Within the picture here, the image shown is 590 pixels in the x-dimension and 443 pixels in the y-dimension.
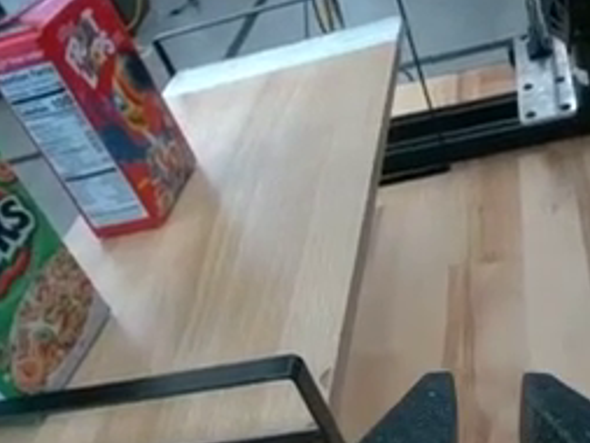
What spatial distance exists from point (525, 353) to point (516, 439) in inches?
2.62

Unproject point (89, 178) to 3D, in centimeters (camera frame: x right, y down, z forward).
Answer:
(-10.8, -2.2, 43.1)

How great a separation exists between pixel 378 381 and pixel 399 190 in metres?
0.224

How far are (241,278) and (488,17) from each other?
9.457 feet

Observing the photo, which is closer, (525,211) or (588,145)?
(525,211)

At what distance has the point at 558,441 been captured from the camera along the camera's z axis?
0.078 meters

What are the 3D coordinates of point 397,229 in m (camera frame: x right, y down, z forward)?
(0.085, 0.007, 0.617)

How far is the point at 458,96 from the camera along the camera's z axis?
0.745m

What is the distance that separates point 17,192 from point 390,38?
0.997 feet

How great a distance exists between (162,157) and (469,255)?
0.775ft

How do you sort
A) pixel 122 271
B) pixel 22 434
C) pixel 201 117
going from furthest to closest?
pixel 201 117, pixel 122 271, pixel 22 434

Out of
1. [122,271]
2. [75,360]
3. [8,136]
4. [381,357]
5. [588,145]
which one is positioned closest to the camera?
[75,360]

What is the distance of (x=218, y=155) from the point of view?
499mm

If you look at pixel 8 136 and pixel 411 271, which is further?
pixel 8 136

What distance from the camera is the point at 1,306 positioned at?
33.1 centimetres

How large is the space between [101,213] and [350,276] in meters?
0.169

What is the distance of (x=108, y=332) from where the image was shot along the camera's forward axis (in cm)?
38.2

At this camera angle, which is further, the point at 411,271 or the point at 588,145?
the point at 588,145

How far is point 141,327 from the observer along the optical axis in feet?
1.223

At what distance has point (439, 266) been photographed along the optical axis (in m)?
0.560

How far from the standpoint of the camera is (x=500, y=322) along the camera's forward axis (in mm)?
488

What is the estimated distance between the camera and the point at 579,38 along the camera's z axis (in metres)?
0.593

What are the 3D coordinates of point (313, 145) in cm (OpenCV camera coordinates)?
(1.3, -4.5, 46.1)
